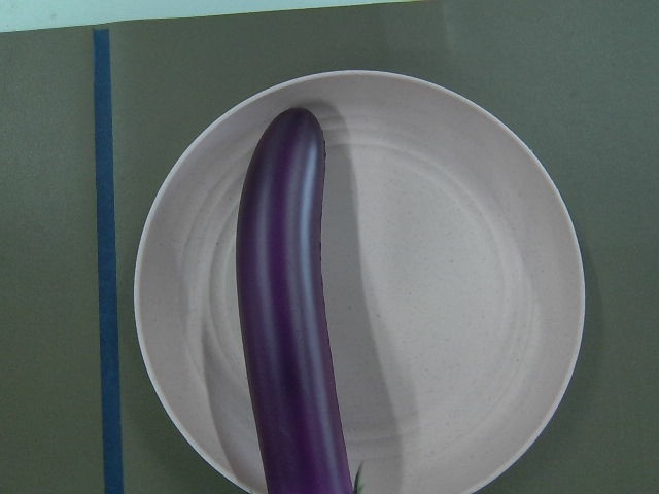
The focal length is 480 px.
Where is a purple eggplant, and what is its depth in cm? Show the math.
Pixel: (278, 241)
Opposite edges: (238, 307), (324, 300)
Span in the image = sqrt((324 - 238)^2 + (307 - 300)^2) = 86 px
Physical span ≈ 4.1 cm
Distance from the camera = focal length * physical span / span in the image = 480 * 4.1 / 86 = 22.9 cm
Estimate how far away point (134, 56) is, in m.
0.29
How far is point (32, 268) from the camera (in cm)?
27.0
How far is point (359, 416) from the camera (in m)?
0.26
